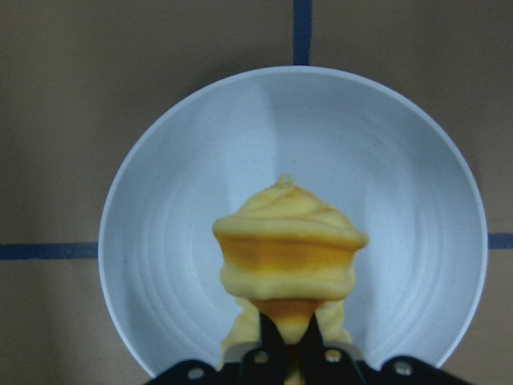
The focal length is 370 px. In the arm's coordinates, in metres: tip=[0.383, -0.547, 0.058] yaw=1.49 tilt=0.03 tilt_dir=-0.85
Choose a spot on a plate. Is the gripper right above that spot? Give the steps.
Plate: at (357, 144)
Where the gripper would land: (280, 274)
Error right in the picture ≈ 0.044 m
Error up in the picture ≈ 0.076 m
Picture right, in the arm's axes = (cos(yaw), sin(yaw)) = (cos(1.49), sin(1.49)) = (0.081, 0.997)
Picture up, in the arm's axes = (-sin(yaw), cos(yaw)) = (-0.997, 0.081)
Move = error right × picture right + error up × picture up = 0.044 × (0.081, 0.997) + 0.076 × (-0.997, 0.081) = (-0.072, 0.050) m
Goal = tip + move = (0.383, -0.547) + (-0.072, 0.050) = (0.311, -0.497) m
Distance to move = √((-0.072)² + 0.050²) = 0.088 m
Lined up (within 0.02 m)? 0.088 ≥ 0.02, so no
